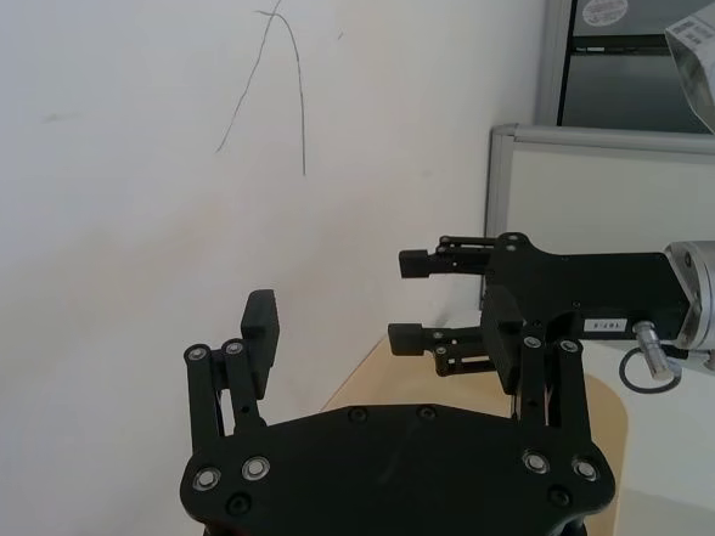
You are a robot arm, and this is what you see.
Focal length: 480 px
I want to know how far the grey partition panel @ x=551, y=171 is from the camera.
about 0.664 m
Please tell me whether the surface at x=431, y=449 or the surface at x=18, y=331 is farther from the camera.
the surface at x=18, y=331
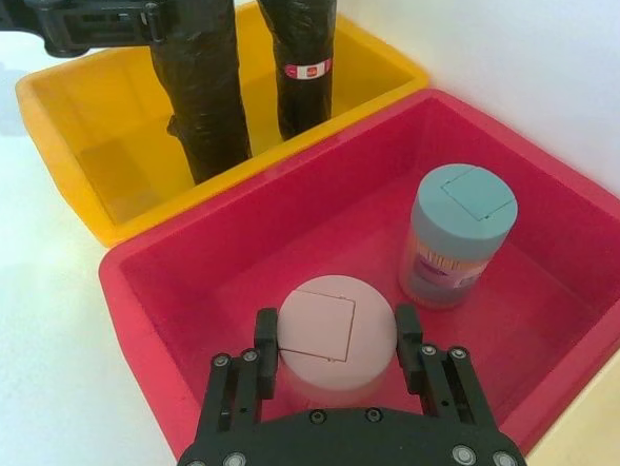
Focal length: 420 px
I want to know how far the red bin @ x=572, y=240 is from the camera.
about 0.238 m
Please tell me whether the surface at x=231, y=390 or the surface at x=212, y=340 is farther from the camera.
the surface at x=212, y=340
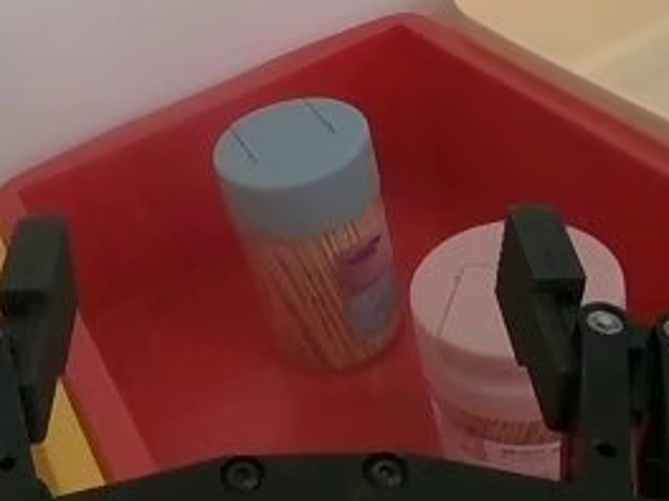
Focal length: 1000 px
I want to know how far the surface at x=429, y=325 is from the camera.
about 0.242 m
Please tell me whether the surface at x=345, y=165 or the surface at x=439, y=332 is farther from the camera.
the surface at x=345, y=165
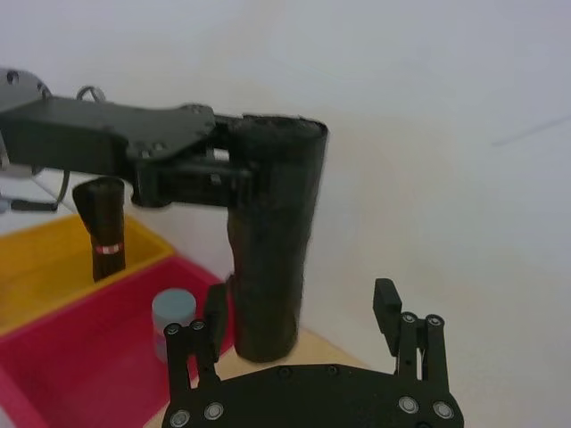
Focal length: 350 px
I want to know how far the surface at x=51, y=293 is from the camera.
about 0.484 m
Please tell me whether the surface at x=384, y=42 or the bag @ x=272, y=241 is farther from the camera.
the surface at x=384, y=42
